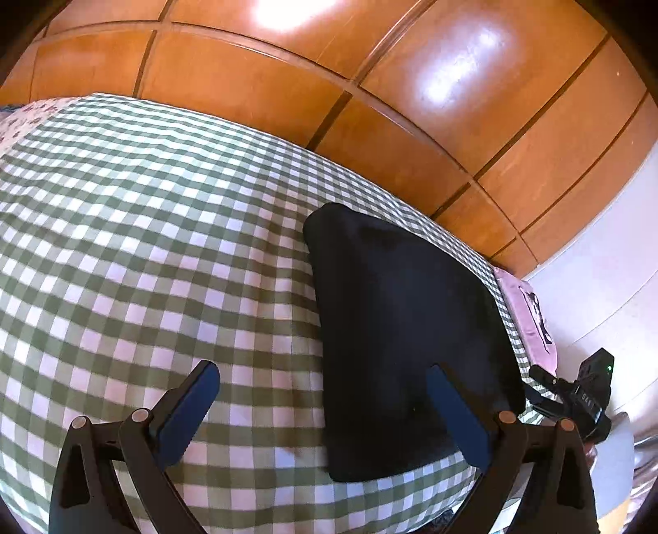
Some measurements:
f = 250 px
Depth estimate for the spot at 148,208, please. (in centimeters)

17.9

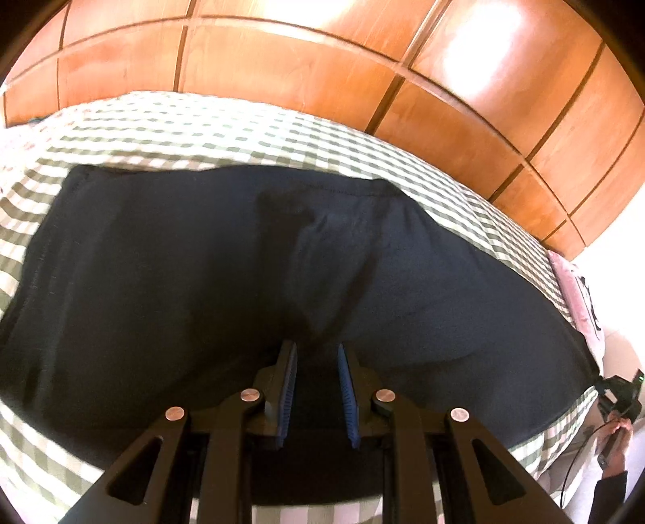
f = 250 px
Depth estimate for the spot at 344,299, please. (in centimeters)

16.4

